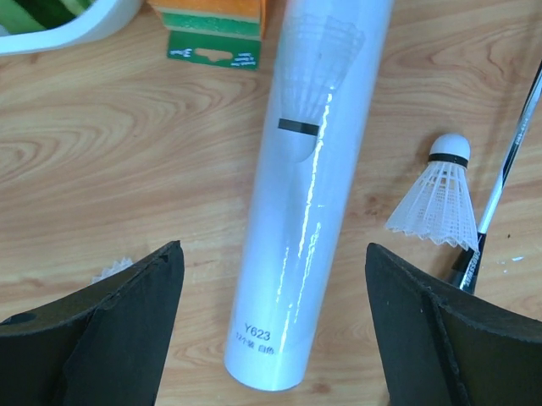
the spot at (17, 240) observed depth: 32.1 cm
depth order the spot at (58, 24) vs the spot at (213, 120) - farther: the spot at (213, 120)
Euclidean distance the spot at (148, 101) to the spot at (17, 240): 17.3 cm
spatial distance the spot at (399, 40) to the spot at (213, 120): 14.7 cm
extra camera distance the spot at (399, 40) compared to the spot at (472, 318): 18.3 cm
